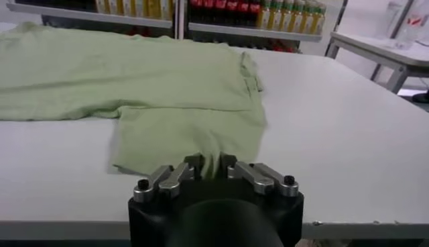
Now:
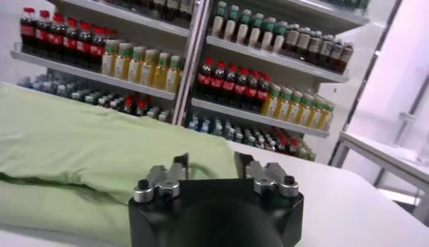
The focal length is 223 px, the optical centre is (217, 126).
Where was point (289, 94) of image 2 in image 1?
[281, 3]
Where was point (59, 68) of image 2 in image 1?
[55, 13]
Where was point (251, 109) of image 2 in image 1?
[246, 25]
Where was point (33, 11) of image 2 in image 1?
out of view
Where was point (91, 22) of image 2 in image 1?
out of view
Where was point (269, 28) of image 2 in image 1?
out of view
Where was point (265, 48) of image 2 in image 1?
out of view
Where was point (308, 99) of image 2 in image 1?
[300, 4]
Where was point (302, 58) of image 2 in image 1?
out of view
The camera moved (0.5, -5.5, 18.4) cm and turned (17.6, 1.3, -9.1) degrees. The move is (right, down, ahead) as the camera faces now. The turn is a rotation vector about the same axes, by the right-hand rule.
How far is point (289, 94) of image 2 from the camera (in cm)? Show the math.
Same point in image 1: (281, 3)
Lens distortion: small
Corrected for the turn = (281, 3) rotated by (-17.6, -1.3, 9.1) degrees = (281, 91)
Parallax in x = 281 - 289 = -8 px, too small to triangulate
Depth ≈ 132.4 cm
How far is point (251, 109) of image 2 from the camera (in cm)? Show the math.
Same point in image 1: (246, 25)
Lens distortion: small
Corrected for the turn = (246, 25) rotated by (-17.6, -1.3, 9.1) degrees = (248, 104)
Parallax in y = 104 - 109 = -5 px, too small to triangulate
Depth ≈ 136.3 cm
